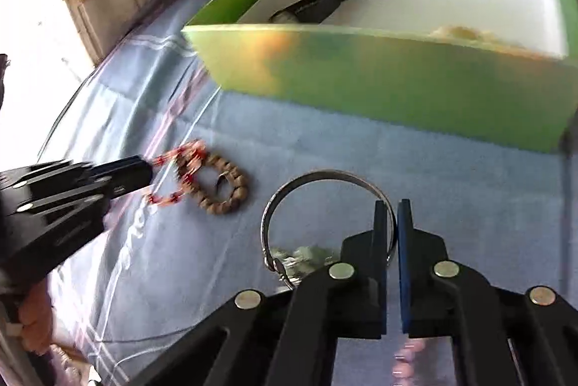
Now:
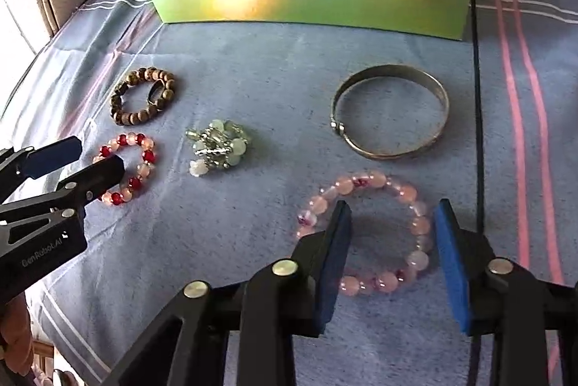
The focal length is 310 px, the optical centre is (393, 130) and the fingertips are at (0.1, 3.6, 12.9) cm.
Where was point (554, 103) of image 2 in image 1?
out of view
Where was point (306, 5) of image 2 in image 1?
[388, 107]
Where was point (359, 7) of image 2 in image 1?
[447, 116]
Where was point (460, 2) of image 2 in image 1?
[558, 123]
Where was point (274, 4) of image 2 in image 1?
[352, 100]
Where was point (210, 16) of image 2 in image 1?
[274, 94]
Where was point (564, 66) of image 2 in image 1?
out of view
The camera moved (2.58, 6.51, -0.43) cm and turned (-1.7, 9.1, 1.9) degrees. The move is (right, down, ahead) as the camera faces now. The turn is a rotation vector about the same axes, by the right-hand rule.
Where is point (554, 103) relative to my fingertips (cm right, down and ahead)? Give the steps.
Match in image 1: out of view, so can't triangulate
Depth by eye ~ 15.8 cm
Right of the camera ~ 9.1 cm
Down from the camera ~ -1.6 cm
Offset = (right, down, depth) - fingertips = (9.1, -1.6, 15.8) - (0.1, 3.6, 12.9) = (9.0, -5.2, 2.9) cm
Between the fingers? no
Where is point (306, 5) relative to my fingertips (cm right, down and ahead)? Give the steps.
Match in image 1: (388, 107)
Lens distortion: too large to triangulate
Depth by eye ~ 19.0 cm
Right of the camera ~ -5.9 cm
Down from the camera ~ -8.4 cm
Offset = (right, down, depth) - fingertips = (-5.9, -8.4, 19.0) - (0.1, 3.6, 12.9) = (-6.0, -12.0, 6.1) cm
Between the fingers? no
